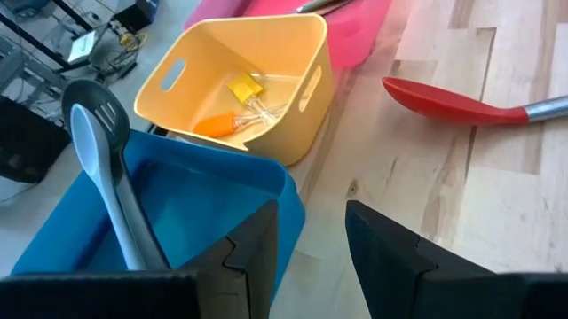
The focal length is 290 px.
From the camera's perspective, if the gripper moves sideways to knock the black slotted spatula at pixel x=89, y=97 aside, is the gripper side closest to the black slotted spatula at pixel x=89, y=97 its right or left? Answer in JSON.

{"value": "left"}

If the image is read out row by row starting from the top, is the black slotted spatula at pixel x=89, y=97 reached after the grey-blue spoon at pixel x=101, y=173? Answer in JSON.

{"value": "no"}

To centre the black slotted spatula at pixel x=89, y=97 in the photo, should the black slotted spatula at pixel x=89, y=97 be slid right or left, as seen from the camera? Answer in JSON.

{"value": "right"}

